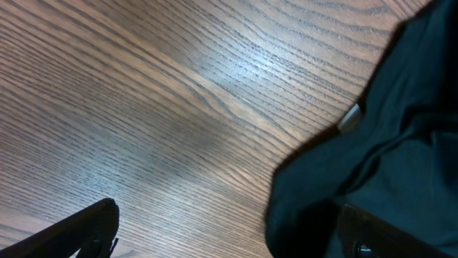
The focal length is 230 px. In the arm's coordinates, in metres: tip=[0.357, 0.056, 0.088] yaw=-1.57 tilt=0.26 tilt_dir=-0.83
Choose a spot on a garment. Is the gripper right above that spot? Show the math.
Garment: pixel (382, 168)
Where the gripper would land: (206, 138)
Offset right in the picture: about 0.169 m
Offset up in the picture: about -0.038 m
Picture right, in the arm's axes = (cos(yaw), sin(yaw)) = (cos(-1.57), sin(-1.57)) = (0.001, -1.000)
Picture up, in the arm's axes = (-sin(yaw), cos(yaw)) = (1.000, 0.001)
Move = offset right * picture right + offset up * picture up = 0.169 * (0.001, -1.000) + (-0.038) * (1.000, 0.001) = (-0.038, -0.169) m
Target = tip + move = (0.357, 0.056) + (-0.038, -0.169) = (0.319, -0.113) m
Length of the move = sqrt((-0.038)^2 + (-0.169)^2) = 0.173 m
Lined up (within 0.02 m)? 0.173 >= 0.02, so no
